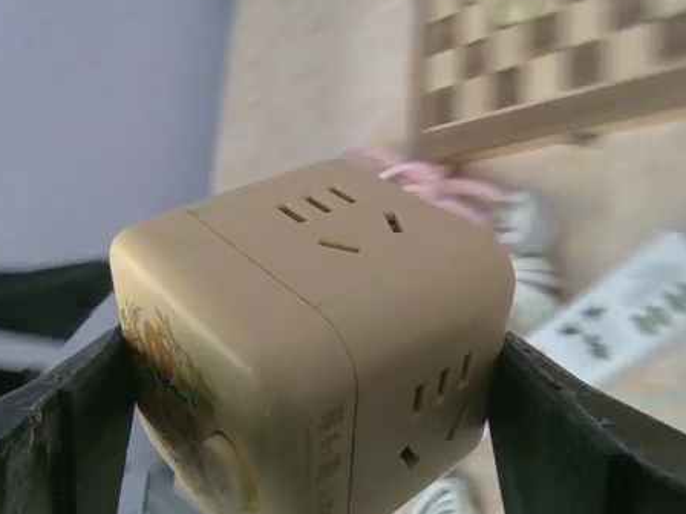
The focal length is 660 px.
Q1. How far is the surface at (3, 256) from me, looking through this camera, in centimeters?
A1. around 80 cm

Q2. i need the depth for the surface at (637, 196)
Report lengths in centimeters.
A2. around 42 cm

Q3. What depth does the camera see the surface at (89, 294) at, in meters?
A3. around 0.31 m

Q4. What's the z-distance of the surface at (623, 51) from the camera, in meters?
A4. around 0.41 m

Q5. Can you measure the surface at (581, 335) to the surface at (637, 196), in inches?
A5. around 4 in

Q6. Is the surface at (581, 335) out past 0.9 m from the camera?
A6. no

